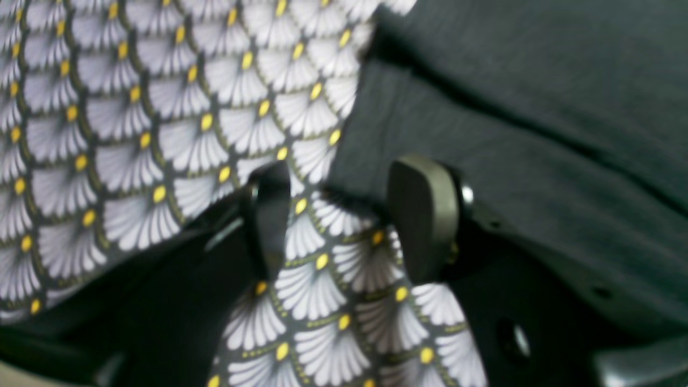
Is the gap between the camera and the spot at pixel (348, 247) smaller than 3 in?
nope
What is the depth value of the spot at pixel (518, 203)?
155 mm
